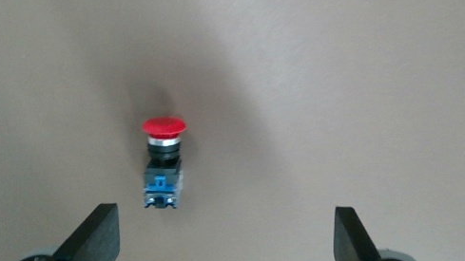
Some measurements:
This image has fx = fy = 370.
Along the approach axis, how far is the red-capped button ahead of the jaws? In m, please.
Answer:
~0.153 m
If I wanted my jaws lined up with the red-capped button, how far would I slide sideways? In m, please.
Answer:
0.068 m to the left
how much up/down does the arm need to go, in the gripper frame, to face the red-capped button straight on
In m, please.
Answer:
0.003 m up
